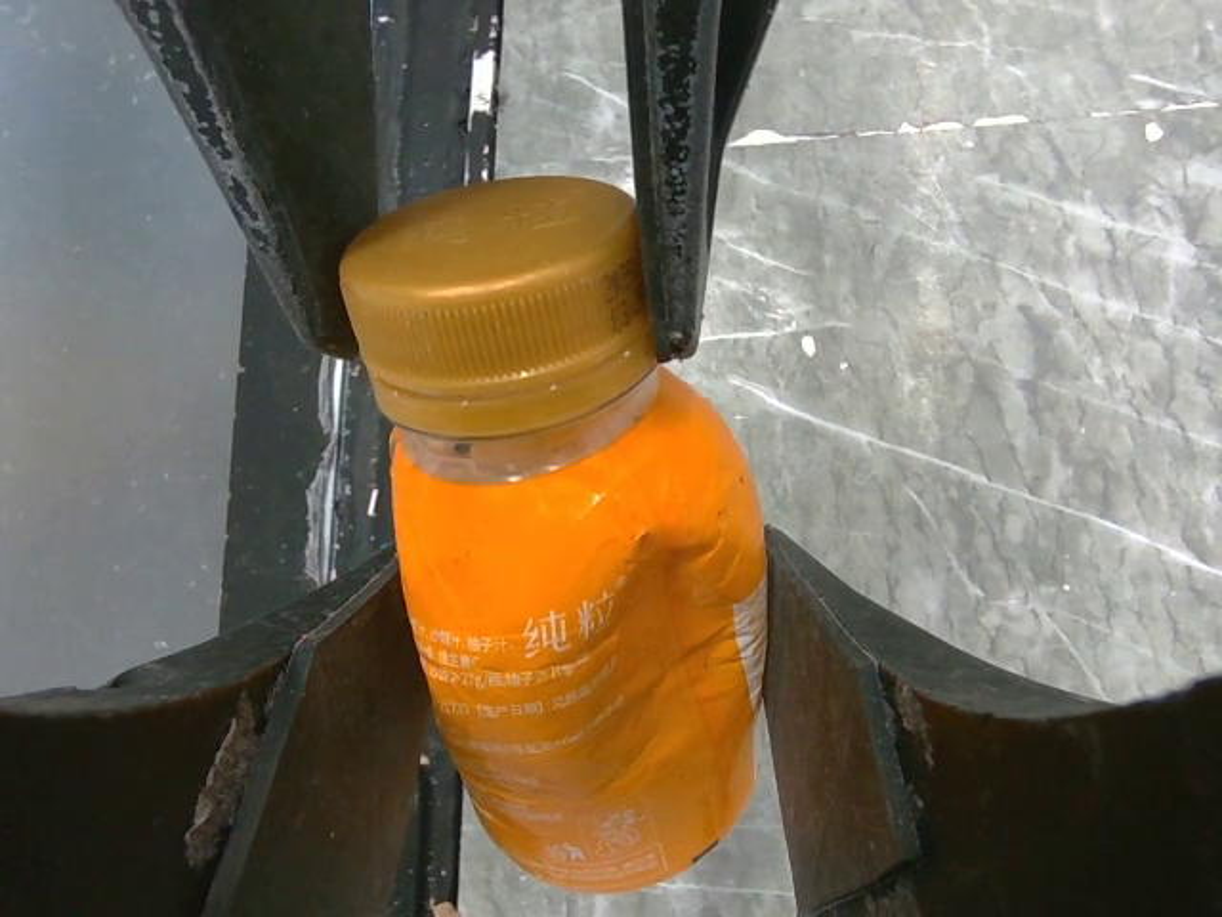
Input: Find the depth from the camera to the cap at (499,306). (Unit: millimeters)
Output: 81
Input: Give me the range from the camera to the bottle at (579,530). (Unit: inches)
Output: 3.7
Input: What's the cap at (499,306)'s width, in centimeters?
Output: 3.4
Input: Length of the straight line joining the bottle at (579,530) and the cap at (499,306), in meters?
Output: 0.029
